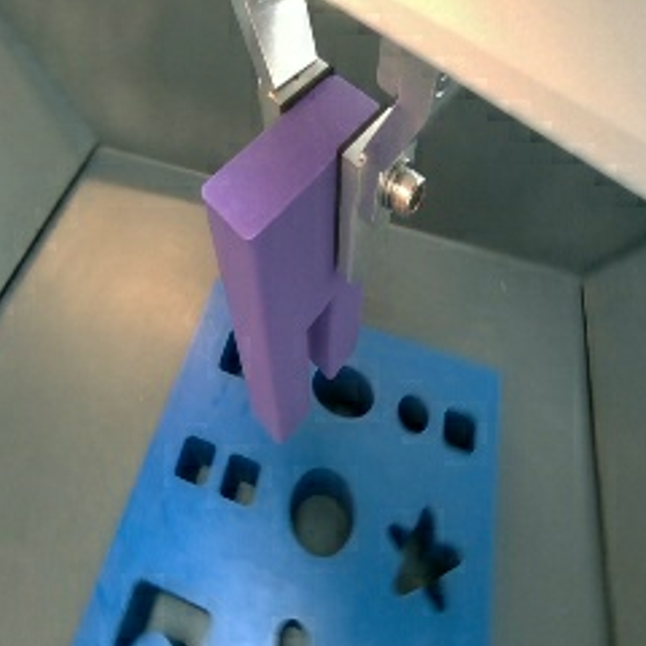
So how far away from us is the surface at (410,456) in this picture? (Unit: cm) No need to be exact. Roughly 29 centimeters from the viewpoint.
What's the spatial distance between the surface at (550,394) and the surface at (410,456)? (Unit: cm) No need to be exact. Straight line: 16 centimeters.
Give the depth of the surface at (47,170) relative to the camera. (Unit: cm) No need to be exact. Around 42 centimeters.
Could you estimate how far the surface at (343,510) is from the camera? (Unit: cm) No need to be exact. Looks like 31 centimeters.
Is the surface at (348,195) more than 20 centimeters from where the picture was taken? No
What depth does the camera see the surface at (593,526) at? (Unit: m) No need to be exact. About 0.32 meters.
